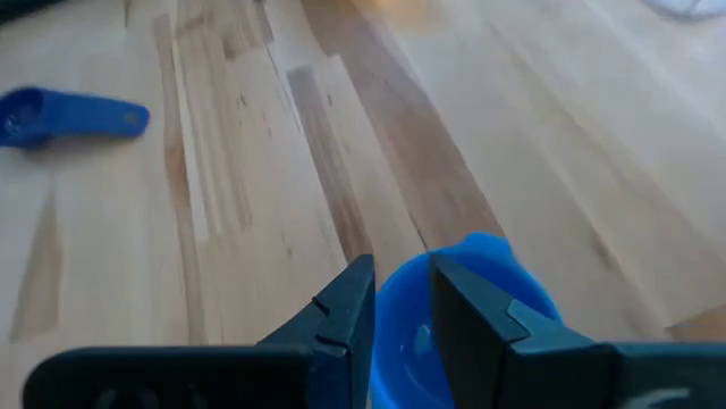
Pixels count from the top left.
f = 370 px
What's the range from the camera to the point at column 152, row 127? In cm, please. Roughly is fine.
28 centimetres
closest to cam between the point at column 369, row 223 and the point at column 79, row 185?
the point at column 369, row 223
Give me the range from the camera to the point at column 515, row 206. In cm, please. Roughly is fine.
21 centimetres
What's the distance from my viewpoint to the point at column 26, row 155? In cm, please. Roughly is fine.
29 centimetres
